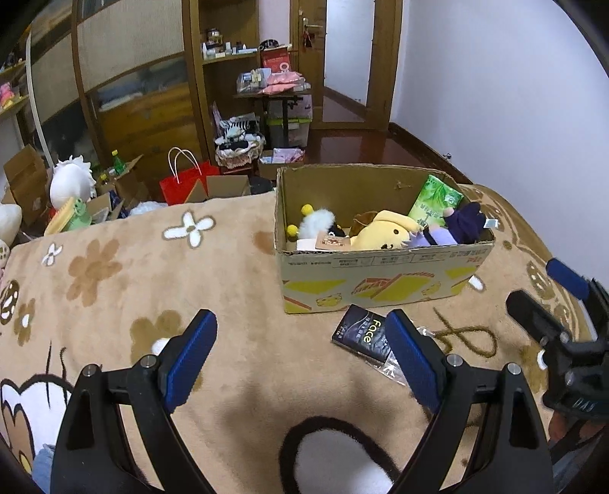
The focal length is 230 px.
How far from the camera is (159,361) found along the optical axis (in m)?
0.065

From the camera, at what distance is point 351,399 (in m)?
0.195

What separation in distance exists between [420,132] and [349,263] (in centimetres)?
188.1

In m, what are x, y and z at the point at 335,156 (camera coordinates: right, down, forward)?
(0.236, -0.635, 1.520)

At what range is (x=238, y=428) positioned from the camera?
0.172 m

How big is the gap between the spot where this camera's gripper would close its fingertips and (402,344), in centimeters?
6.1

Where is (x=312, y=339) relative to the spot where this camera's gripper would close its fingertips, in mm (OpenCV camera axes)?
(12, 64, 111)

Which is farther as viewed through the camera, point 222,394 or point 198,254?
point 198,254

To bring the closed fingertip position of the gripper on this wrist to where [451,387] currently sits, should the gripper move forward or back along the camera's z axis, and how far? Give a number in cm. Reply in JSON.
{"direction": "back", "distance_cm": 7.7}

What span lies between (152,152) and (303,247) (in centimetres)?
134.2

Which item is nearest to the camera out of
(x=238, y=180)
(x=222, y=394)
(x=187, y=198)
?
(x=222, y=394)

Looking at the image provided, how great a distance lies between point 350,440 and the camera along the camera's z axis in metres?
0.164

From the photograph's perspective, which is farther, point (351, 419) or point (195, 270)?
point (195, 270)

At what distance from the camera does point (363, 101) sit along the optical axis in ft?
5.571

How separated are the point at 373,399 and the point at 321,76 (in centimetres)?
193.5

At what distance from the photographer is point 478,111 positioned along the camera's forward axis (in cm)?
92.3

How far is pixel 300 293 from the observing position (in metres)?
0.229

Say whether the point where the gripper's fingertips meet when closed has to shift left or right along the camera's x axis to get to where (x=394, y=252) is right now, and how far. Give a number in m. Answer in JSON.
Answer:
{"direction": "right", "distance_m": 0.078}

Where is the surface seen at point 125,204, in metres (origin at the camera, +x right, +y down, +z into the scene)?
(-0.798, -0.199, 0.835)

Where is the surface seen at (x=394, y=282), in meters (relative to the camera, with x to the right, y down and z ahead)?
(0.094, 0.034, 0.224)

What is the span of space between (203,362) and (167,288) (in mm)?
244

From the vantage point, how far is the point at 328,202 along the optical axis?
1.036 feet

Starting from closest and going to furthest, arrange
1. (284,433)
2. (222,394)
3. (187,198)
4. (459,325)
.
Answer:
(284,433), (222,394), (459,325), (187,198)

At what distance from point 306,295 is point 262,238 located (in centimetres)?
14.2

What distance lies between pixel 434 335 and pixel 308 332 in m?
0.151

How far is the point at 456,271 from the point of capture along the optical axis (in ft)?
0.724

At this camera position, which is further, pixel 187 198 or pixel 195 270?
pixel 187 198
